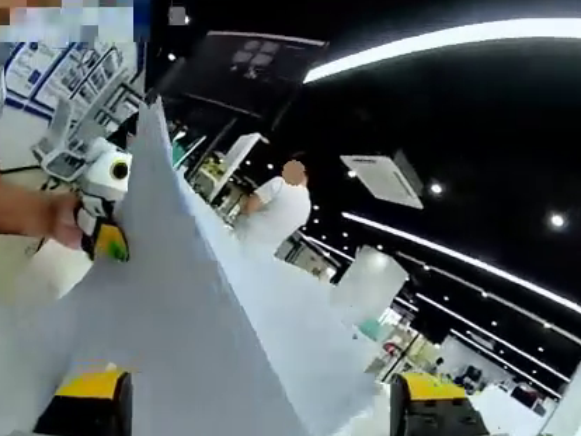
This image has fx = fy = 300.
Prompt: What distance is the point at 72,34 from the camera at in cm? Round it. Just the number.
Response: 158

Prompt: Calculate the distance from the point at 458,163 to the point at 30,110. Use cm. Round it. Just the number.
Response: 427

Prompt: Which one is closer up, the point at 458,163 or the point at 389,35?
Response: point at 389,35

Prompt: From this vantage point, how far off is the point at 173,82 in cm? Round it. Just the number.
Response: 107

